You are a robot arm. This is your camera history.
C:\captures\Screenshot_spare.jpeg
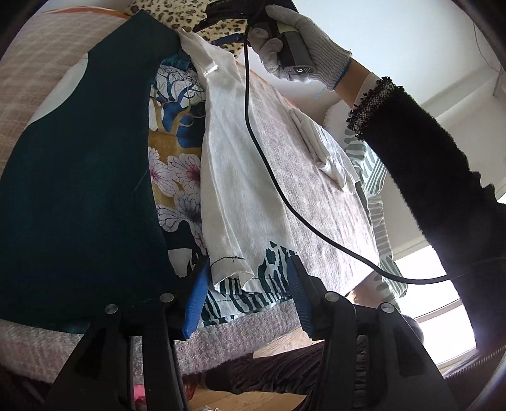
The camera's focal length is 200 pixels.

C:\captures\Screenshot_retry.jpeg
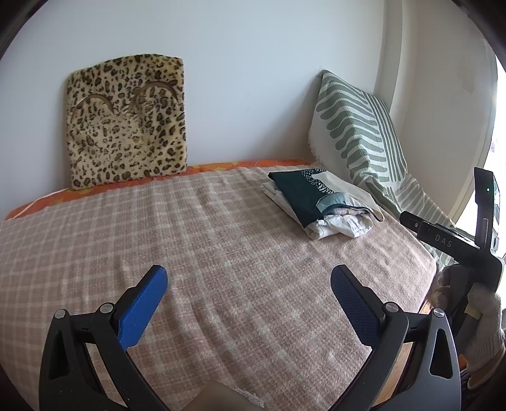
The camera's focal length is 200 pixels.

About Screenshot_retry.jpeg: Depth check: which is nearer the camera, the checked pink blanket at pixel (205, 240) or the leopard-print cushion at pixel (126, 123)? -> the checked pink blanket
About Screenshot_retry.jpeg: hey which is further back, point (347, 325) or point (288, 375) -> point (347, 325)
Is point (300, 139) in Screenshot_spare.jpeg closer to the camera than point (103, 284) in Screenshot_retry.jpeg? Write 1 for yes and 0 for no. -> 0
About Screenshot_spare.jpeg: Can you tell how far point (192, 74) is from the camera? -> 9.3 in
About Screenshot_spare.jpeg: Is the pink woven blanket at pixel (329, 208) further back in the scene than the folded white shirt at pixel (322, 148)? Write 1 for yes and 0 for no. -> 0
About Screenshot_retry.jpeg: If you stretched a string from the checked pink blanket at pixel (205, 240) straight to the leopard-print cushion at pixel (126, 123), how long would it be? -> 15.6 in
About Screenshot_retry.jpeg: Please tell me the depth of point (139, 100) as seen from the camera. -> 15.8 in
